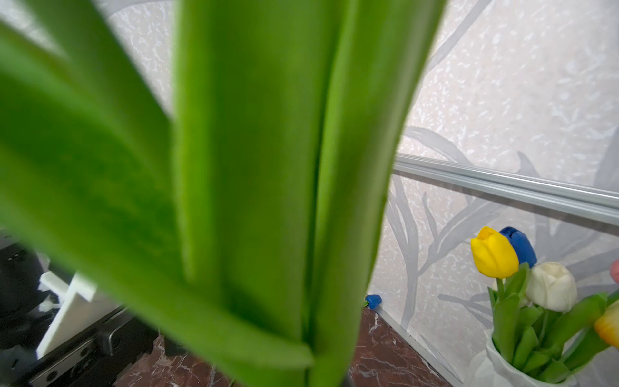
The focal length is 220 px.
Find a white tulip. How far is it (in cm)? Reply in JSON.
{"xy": [551, 289], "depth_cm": 20.7}
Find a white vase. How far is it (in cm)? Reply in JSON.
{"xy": [491, 371], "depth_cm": 24.9}
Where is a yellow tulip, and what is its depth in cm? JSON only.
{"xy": [495, 257], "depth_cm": 20.0}
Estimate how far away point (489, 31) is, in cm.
33.3
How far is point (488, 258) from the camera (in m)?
0.20
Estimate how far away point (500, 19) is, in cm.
32.0
